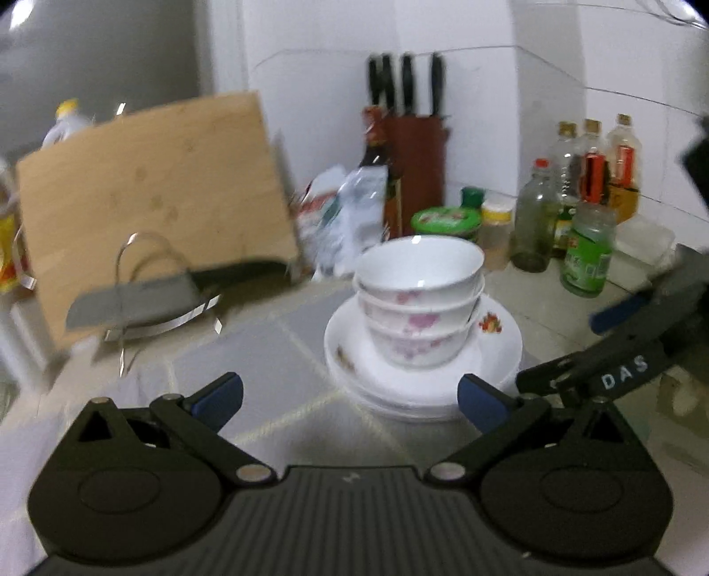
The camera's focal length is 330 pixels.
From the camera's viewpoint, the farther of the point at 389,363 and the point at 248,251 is the point at 248,251.
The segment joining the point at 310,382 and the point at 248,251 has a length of 19.3 cm.
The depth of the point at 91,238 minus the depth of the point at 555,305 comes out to -8.7 cm.
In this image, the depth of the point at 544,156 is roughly 46.0 cm.
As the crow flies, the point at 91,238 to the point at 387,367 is 36.3 cm.
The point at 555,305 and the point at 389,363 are 25.9 cm apart.
